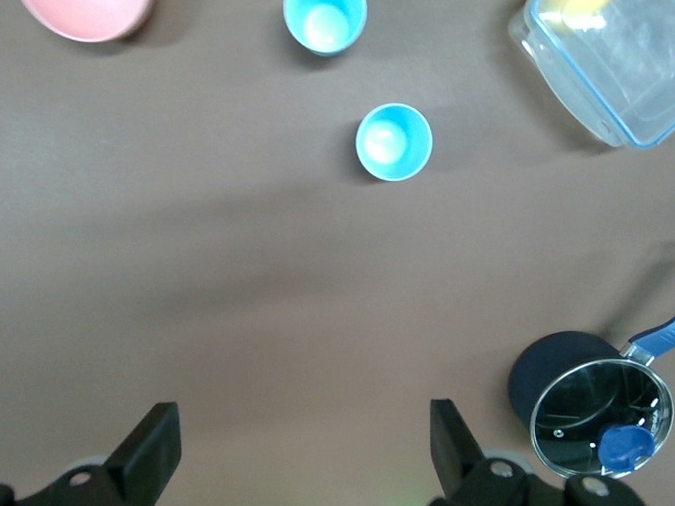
Question: Next, the distance between point (382, 486) and point (289, 248). [cm]
Answer: 39 cm.

Question: How far is point (458, 387) from where the picture was taken in cm?
Answer: 59 cm.

Question: What is the true 3D distance from point (485, 487) to point (582, 18) in cm?
Answer: 48 cm.

Question: What's the distance between point (293, 6) and point (86, 419) in cm?
Answer: 61 cm.

Question: Camera distance of point (485, 487) in cm?
Answer: 10 cm.

Question: Give me the depth of point (293, 6). [cm]
Answer: 42 cm.

Question: Point (289, 248) is how far from the camera in cm?
Answer: 54 cm.

Question: what's the gap in depth from point (582, 18) to point (86, 419)
[cm]
Answer: 18 cm.

